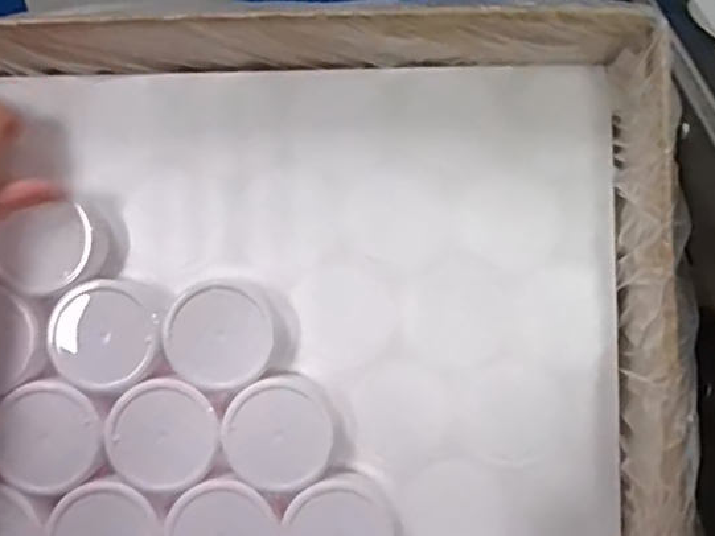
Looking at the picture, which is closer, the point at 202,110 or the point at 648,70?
the point at 648,70

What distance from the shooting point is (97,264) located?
1.761 feet

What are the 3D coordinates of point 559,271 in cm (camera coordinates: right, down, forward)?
(14.1, 0.2, 53.1)

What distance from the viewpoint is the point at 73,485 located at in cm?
50.5

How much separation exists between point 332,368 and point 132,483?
0.514ft

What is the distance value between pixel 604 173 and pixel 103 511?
41.6 centimetres

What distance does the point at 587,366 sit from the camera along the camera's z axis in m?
0.524

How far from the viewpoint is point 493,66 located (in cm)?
54.1

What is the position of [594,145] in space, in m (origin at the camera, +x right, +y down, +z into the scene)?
(0.167, -0.086, 0.536)

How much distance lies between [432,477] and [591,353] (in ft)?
0.461

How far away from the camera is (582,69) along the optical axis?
539 mm

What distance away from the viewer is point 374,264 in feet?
1.772

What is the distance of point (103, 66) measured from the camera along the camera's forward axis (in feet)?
1.730

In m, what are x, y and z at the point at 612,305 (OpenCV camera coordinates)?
(0.176, 0.026, 0.526)

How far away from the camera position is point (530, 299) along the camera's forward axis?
53.2cm

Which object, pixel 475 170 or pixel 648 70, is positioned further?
pixel 475 170

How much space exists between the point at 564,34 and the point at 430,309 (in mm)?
204

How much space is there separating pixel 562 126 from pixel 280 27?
0.209 meters

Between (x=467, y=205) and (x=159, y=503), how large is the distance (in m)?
0.300

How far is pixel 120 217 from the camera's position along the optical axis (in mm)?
543

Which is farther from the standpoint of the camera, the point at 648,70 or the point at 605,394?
the point at 605,394
